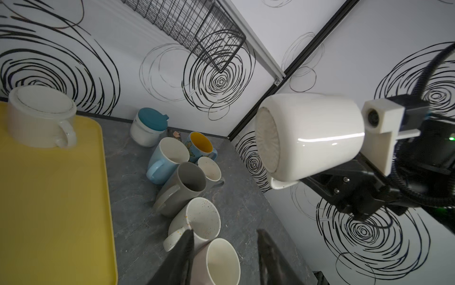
Operator: The yellow tray @ column 57, row 247 is fixed. To meet it, should the light blue mug @ column 171, row 153 go farther from the camera or closer to the camera? Reply with one of those two words.
Robot: closer
Operator: For a robot that picked up the light blue mug @ column 171, row 153, which way would it carry it to reach the yellow tray @ column 57, row 247, left or right in the frame?
Robot: left
Operator: Along the camera's axes, how far is it from the yellow tray @ column 57, row 247 to the teal lid @ column 152, row 118 in each of left/right, up/down and forward/back? (Unit: centimeters)
Robot: right: 4.4 centimetres, up: 21.9 centimetres, forward: 21.9 centimetres
Operator: Could you check whether the white mug @ column 198, row 217 is right or left of the gripper in this image?
Robot: left
